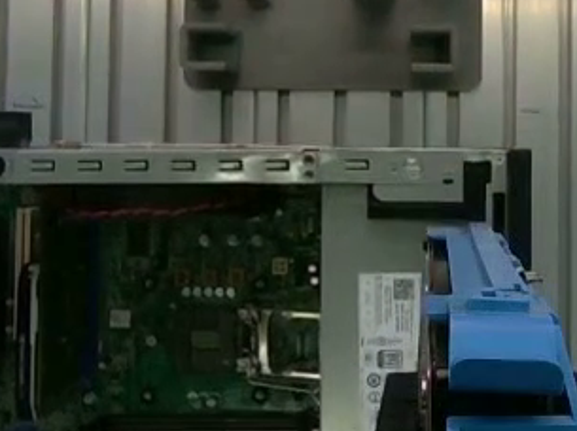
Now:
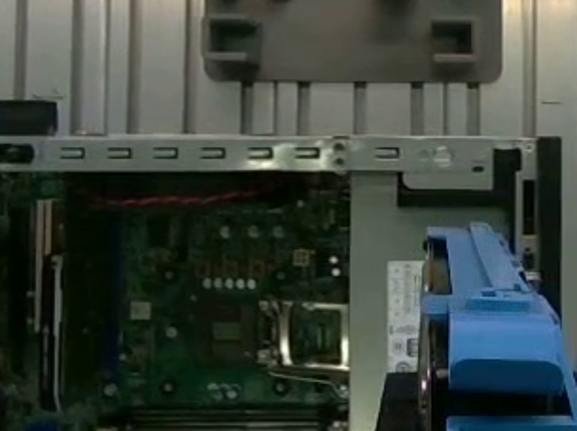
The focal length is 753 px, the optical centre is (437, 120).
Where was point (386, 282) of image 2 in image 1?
[357, 294]
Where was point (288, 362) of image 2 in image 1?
[267, 370]
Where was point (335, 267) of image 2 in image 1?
[314, 276]
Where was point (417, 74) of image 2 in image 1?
[396, 83]
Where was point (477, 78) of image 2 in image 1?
[457, 87]
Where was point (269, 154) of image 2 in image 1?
[239, 166]
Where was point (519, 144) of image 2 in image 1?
[489, 156]
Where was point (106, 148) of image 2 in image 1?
[77, 160]
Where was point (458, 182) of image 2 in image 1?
[428, 194]
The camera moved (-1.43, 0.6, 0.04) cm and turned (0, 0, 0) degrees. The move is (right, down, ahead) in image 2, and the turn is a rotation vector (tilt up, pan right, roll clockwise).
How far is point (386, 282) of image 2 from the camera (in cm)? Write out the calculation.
Same point in image 1: (357, 294)
Lens distortion: small
With the camera's turn undone = (357, 294) rotated by (0, 0, 0) degrees = (357, 294)
Parallax in x = 357 - 386 = -29 px
Pixels from centre = 357 - 437 = -80 px
Depth = (focal length * move right - pixels from centre * move ahead) / parallax = (753 * (-1.43) - (-80) * 0.04) / (-29) = (-1076.79 - (-3.2)) / (-29) = -1073.59 / (-29) = 37.0 cm
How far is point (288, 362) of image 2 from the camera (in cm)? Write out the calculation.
Same point in image 1: (267, 370)
Lens distortion: small
With the camera's turn undone = (267, 370) rotated by (0, 0, 0) degrees = (267, 370)
Parallax in x = 267 - 288 = -21 px
Pixels from centre = 267 - 437 = -170 px
Depth = (focal length * move right - pixels from centre * move ahead) / parallax = (753 * (-1.43) - (-170) * 0.04) / (-21) = (-1076.79 - (-6.8)) / (-21) = -1069.99 / (-21) = 51.0 cm
